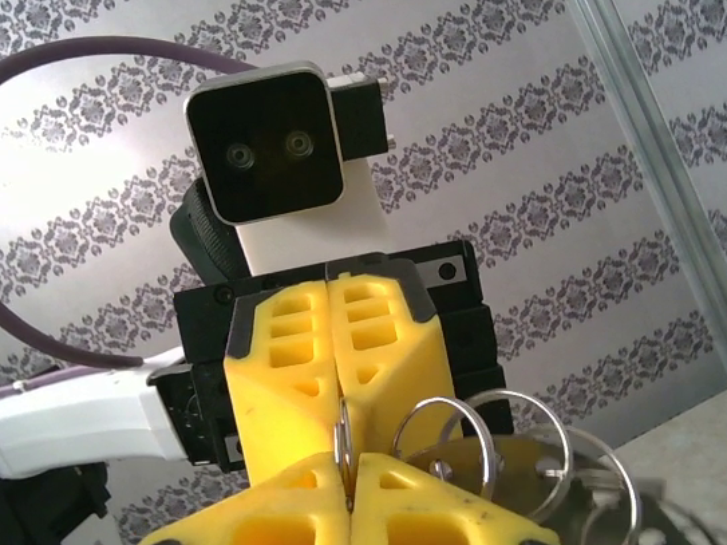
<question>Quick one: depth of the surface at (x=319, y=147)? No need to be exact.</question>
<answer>About 17 centimetres.</answer>
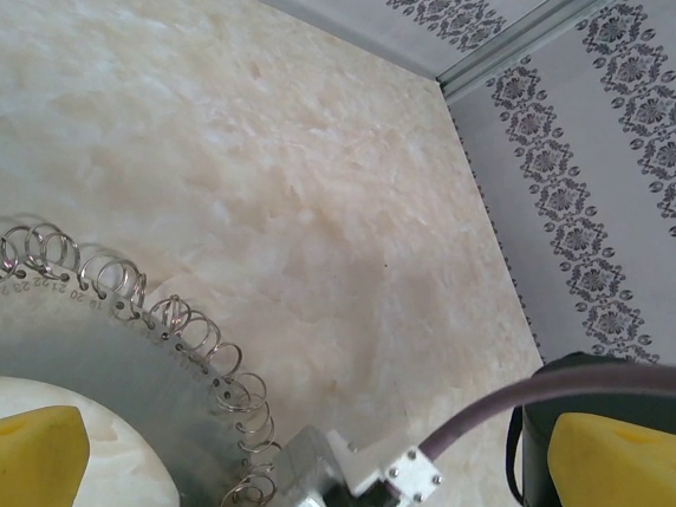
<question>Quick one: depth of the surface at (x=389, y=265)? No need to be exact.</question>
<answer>About 42 centimetres.</answer>
